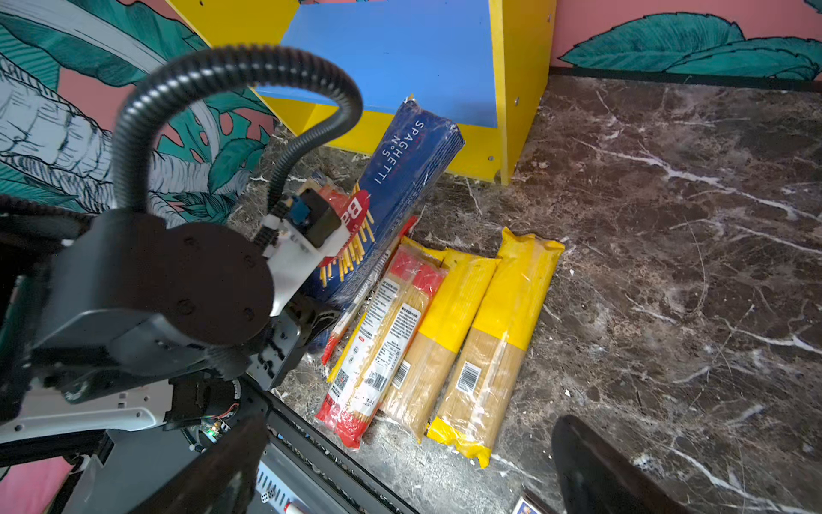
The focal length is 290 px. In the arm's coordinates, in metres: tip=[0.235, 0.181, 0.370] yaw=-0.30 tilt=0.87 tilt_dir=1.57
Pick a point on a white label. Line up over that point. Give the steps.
White label: pixel (386, 361)
Where the gripper would land: (489, 390)
Offset right in the picture ≈ -0.145 m
Offset up in the picture ≈ 0.036 m
Picture right, in the arm's axes = (cos(yaw), sin(yaw)) = (cos(-0.30), sin(-0.30)) = (0.955, -0.296)
Picture up, in the arm's axes = (-sin(yaw), cos(yaw)) = (0.296, 0.955)
Move = offset right × picture right + offset up × picture up = -0.145 × (0.955, -0.296) + 0.036 × (0.296, 0.955) = (-0.128, 0.077) m
Target = tip + move = (0.235, 0.181) + (-0.128, 0.077) = (0.107, 0.258) m
Distance to move = √((-0.128)² + 0.077²) = 0.149 m
Lined up before moving (within 0.02 m)? 0.149 ≥ 0.02, so no
